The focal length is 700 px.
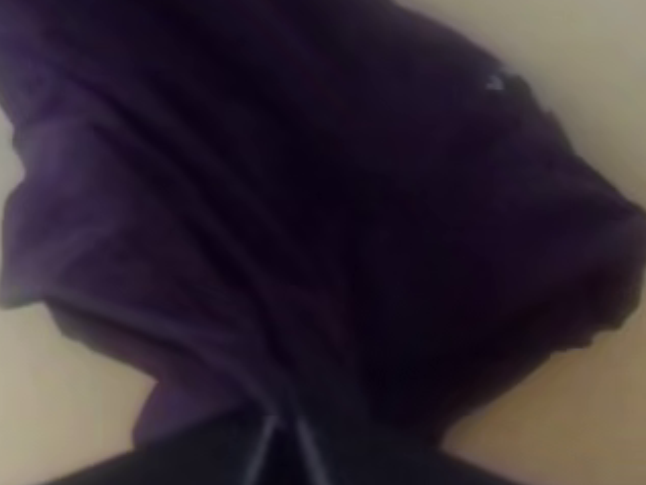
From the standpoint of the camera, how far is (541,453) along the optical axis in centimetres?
34.9

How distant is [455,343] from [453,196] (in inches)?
2.79

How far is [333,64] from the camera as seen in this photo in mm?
368

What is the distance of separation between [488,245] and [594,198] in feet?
0.194

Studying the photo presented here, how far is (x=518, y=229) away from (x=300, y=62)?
14.4 centimetres

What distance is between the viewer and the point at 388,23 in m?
0.381

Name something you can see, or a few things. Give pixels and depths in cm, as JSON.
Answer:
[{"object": "t-shirt", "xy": [292, 153], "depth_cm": 35.3}]

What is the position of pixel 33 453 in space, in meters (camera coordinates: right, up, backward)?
(-0.143, -0.106, -0.317)

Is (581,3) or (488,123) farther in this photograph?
(581,3)

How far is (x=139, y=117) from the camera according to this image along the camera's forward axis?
13.46 inches

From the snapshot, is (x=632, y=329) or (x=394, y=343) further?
(x=632, y=329)

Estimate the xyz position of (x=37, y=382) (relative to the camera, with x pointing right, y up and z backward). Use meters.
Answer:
(-0.143, -0.071, -0.328)

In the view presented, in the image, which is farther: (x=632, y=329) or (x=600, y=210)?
(x=632, y=329)

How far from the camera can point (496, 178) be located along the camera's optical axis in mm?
337

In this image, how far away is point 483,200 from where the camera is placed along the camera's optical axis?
33.4 cm

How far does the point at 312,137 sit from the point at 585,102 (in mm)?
193

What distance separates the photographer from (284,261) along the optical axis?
329 mm

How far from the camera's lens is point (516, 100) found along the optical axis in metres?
0.351
